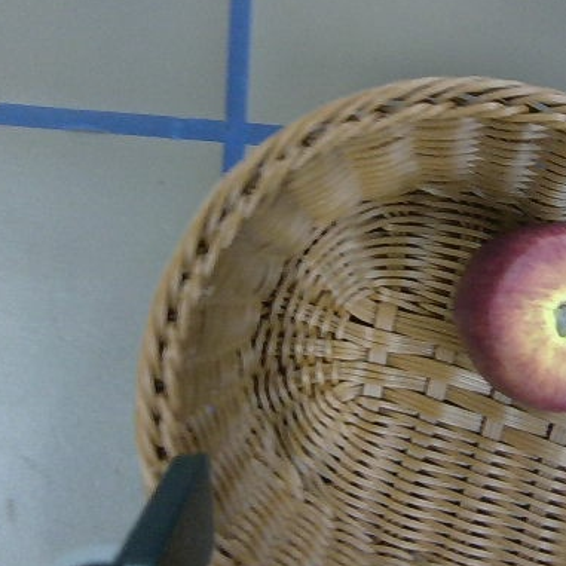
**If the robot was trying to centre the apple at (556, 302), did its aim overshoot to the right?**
No.

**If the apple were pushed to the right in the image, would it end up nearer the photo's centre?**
No.

